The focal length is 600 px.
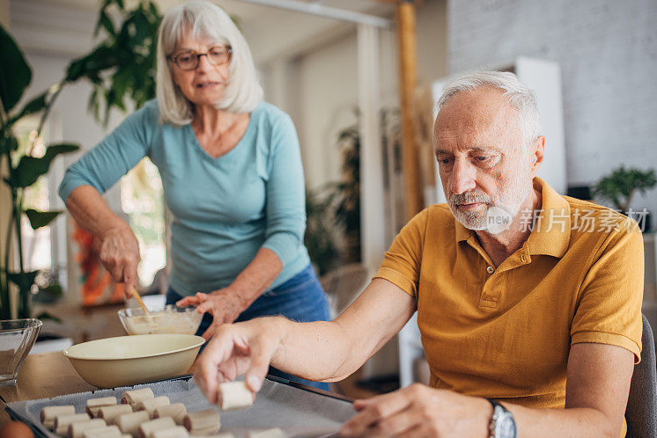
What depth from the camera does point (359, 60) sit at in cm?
477

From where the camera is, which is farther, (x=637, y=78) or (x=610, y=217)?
(x=637, y=78)

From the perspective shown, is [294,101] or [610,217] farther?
[294,101]

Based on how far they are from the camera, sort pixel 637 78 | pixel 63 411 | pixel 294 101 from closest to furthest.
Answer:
pixel 63 411 < pixel 637 78 < pixel 294 101

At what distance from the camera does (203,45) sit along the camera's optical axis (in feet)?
5.12

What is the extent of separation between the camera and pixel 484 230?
1.23 m

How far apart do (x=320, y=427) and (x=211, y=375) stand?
0.57 ft

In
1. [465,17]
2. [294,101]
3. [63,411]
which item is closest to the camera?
[63,411]

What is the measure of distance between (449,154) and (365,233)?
11.7 feet

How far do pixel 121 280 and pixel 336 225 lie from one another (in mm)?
4396

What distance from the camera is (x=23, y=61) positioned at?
8.37ft

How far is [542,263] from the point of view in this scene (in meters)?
1.14

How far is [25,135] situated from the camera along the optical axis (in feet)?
23.2

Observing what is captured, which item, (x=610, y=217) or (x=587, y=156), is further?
(x=587, y=156)

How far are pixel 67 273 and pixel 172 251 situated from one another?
19.1ft

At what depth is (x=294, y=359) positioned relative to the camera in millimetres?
1059

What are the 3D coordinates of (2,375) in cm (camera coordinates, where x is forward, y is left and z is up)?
(111, 61, -29)

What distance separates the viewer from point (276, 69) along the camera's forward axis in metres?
6.95

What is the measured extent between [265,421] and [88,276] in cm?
616

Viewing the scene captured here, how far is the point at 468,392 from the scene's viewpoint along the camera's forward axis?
1175 mm

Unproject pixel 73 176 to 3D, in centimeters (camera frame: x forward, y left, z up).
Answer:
(164, 70, 12)

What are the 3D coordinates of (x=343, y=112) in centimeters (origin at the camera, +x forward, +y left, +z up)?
(625, -16, 112)

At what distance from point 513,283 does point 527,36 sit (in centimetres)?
295
